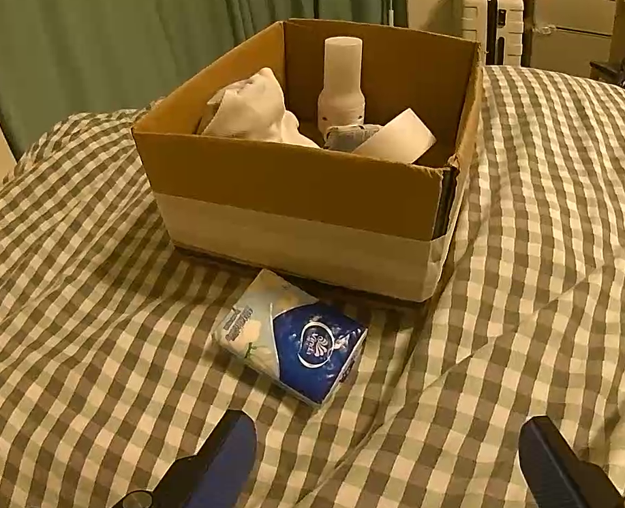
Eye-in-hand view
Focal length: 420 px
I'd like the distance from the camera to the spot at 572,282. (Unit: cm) About 23.6 cm from the camera.
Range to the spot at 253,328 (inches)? Close to 8.9 in.
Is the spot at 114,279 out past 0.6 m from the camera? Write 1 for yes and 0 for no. 0
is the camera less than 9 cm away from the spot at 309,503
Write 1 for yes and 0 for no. 0
